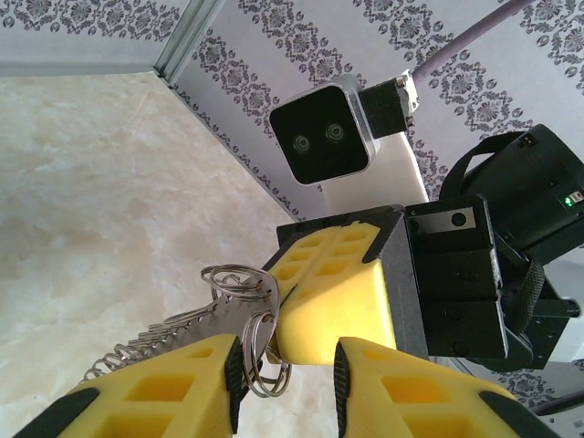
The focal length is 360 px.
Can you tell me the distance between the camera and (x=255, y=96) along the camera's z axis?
2.253 feet

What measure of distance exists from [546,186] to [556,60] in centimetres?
45.4

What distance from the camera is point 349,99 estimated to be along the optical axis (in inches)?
6.14

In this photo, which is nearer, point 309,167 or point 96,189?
point 309,167

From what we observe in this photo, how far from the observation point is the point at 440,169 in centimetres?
61.7

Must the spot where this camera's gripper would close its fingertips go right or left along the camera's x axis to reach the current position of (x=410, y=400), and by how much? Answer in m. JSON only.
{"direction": "right", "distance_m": 0.025}

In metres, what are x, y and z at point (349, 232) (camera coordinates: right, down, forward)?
(0.025, 0.004, 0.145)

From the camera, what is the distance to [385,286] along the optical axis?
0.371 feet

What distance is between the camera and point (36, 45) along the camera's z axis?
1.535 feet

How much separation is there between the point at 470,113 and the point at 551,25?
146 mm

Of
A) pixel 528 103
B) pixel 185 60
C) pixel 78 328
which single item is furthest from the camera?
pixel 185 60

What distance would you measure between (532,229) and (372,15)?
1.627 feet

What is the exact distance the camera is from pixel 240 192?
596 mm

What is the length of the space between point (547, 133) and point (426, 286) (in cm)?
11.7

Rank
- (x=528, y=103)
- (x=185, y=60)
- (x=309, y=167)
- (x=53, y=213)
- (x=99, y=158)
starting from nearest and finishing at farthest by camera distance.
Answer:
(x=309, y=167) < (x=53, y=213) < (x=99, y=158) < (x=528, y=103) < (x=185, y=60)

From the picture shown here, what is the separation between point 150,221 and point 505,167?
371 mm

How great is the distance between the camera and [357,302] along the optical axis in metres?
0.109

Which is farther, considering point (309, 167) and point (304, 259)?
point (309, 167)

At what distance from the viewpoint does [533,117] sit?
0.541 metres

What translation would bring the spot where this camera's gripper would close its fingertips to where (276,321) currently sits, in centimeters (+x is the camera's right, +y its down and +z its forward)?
(-0.3, -0.5, 1.2)

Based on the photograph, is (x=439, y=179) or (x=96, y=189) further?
(x=439, y=179)

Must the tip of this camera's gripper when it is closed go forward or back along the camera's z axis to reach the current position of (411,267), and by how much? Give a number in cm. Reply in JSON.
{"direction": "forward", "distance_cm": 4.5}

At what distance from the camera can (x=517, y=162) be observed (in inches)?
7.77

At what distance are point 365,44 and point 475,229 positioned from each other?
528 millimetres

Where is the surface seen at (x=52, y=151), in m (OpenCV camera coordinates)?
(-0.263, -0.080, 0.401)

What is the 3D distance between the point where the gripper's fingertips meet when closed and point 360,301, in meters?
0.029

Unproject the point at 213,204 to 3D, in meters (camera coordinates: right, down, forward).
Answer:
(-0.107, -0.025, 0.530)
